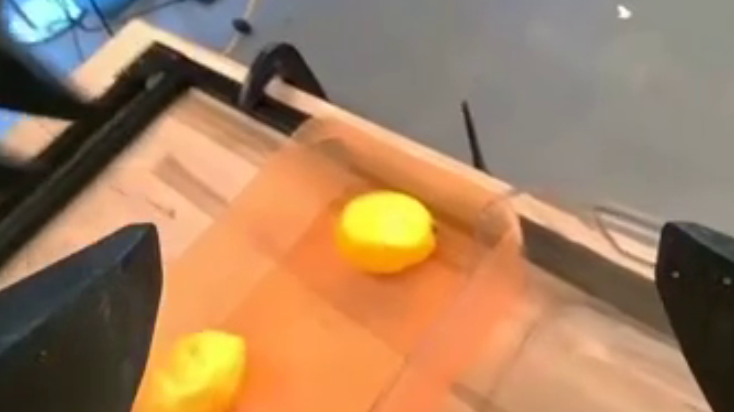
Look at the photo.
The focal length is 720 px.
left-right and up-down from the tool axis to the yellow lemon seen at [195, 382] ... 11 centimeters left and 24 centimeters down
range to the yellow lemon seen at [195, 382] ... 44 centimeters
